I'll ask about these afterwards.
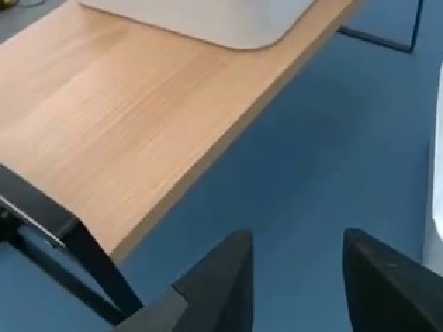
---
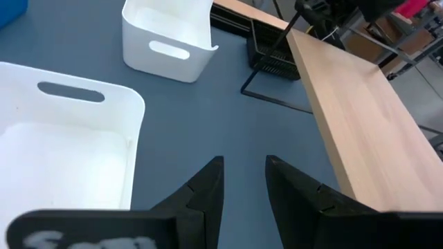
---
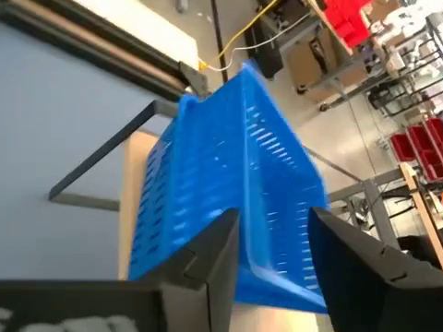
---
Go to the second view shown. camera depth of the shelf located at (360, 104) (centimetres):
28
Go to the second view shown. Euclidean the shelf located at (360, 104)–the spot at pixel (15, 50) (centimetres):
44
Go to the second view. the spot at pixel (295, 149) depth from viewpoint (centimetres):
40
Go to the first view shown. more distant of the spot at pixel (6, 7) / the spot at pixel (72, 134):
spot at pixel (6, 7)
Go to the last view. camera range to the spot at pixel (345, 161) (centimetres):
374
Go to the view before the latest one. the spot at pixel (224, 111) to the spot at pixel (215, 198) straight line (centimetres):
31
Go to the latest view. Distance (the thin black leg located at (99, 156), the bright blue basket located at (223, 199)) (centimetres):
14
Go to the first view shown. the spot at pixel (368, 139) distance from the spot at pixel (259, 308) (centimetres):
19
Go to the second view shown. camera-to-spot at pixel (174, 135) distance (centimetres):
31
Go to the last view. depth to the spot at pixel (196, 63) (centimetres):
55
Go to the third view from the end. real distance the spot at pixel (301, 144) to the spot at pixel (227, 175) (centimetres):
8
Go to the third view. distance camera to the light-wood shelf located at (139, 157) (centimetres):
21
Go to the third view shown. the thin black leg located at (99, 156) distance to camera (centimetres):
24
